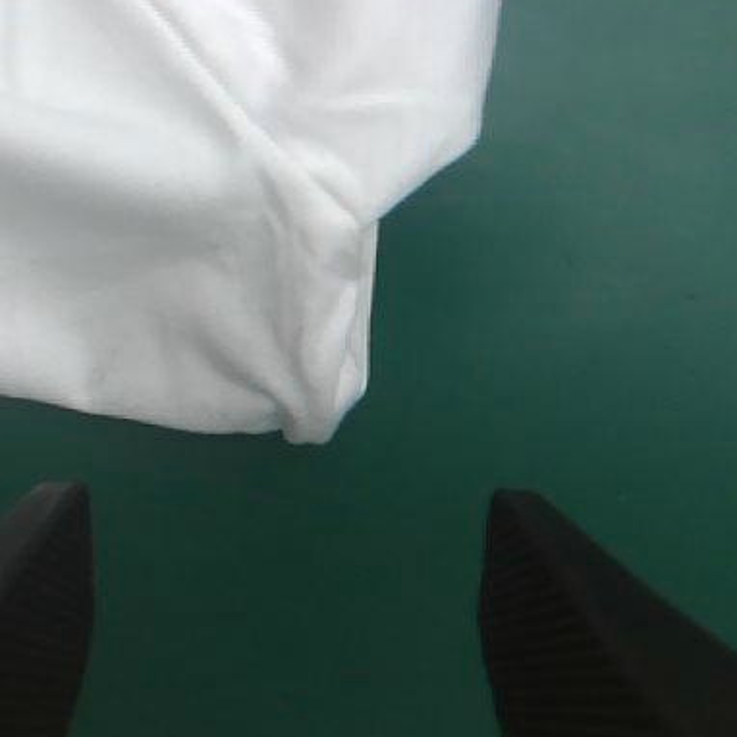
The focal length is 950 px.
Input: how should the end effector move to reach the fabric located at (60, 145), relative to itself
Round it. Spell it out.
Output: left by four centimetres, up by four centimetres and forward by eight centimetres
